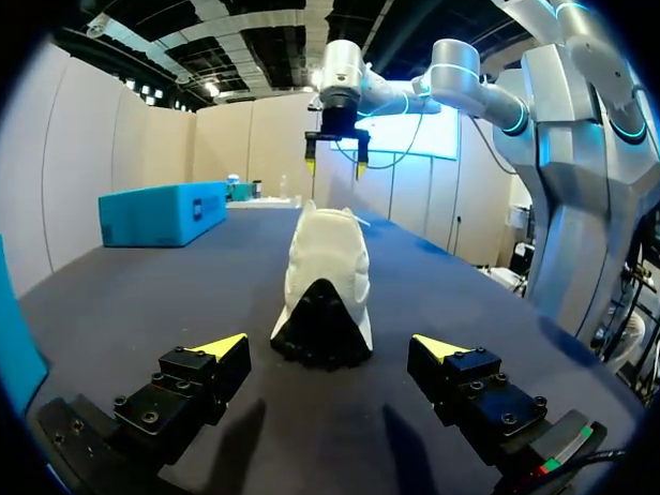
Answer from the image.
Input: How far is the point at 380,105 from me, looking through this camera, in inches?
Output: Approximately 20.3in
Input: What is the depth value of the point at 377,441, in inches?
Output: Approximately 4.0in
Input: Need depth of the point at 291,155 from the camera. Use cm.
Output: Approximately 228.5cm
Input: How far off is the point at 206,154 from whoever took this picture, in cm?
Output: Approximately 231.8cm
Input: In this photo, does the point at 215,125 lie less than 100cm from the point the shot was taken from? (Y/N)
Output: N
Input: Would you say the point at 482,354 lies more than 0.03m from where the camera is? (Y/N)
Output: Y
